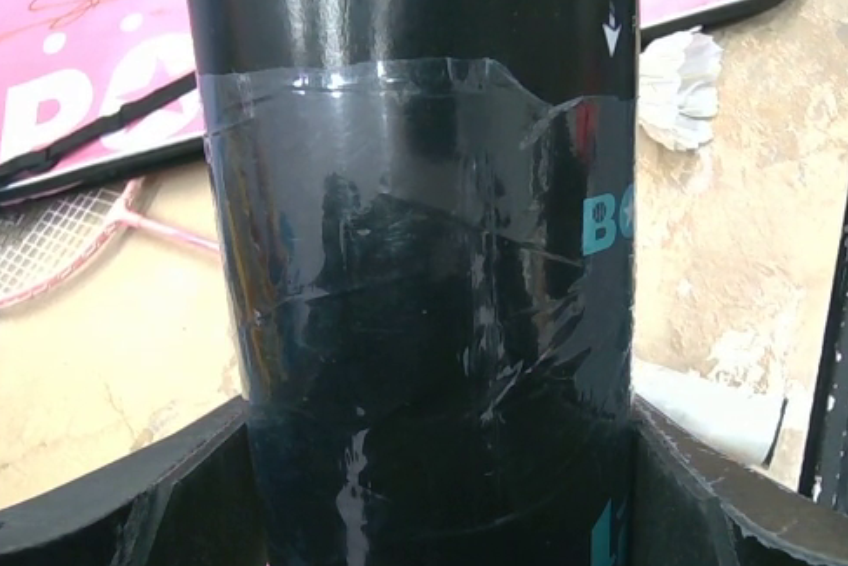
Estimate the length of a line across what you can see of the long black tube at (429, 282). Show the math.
Physical span ≈ 5.8 cm
Endpoints: (227, 282), (632, 282)
Apparent span = 632 - 227 = 405 px
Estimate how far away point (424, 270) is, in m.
0.082
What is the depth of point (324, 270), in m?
0.083
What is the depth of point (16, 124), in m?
0.504
